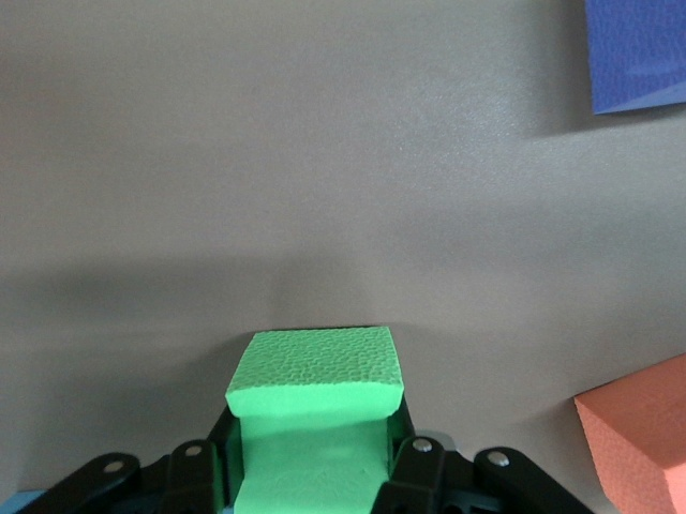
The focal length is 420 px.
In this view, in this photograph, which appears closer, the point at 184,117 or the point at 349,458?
the point at 349,458

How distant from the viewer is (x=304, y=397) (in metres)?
0.132

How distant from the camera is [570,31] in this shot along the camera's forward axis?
185 millimetres

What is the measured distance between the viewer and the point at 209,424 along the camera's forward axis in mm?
206

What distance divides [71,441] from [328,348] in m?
0.149

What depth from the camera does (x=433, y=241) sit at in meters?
0.196

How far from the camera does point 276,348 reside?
6.49 inches

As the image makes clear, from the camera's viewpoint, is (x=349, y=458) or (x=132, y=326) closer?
(x=349, y=458)

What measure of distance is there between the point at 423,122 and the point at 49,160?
172mm

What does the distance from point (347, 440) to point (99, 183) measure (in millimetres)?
158

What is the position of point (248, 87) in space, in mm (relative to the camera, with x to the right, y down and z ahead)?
(-44, -77, 186)

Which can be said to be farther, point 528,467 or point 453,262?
point 453,262

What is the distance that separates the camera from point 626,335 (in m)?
0.204

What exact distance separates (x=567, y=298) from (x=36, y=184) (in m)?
0.256

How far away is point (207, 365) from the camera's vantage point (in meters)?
0.202

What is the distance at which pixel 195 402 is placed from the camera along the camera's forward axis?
20.4 cm

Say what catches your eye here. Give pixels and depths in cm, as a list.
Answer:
- green block (316, 412): 13.3 cm
- orange block (638, 450): 16.2 cm

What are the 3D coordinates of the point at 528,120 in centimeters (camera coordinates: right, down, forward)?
(8.5, -6.4, 19.0)
